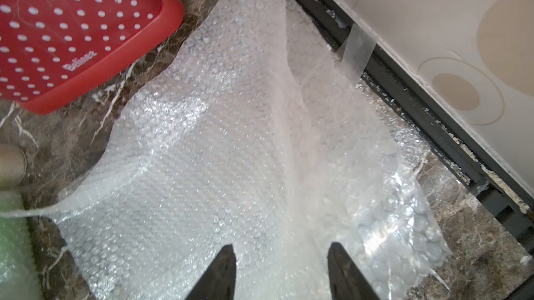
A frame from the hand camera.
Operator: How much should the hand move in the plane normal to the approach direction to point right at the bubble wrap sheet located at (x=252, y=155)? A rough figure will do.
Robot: 0.04m to the left, 0.06m down.
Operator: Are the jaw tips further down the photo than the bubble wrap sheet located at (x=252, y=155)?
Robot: Yes.
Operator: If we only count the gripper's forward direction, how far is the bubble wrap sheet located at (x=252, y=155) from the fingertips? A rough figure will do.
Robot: 0.17m.
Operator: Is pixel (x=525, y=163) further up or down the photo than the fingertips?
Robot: Up.
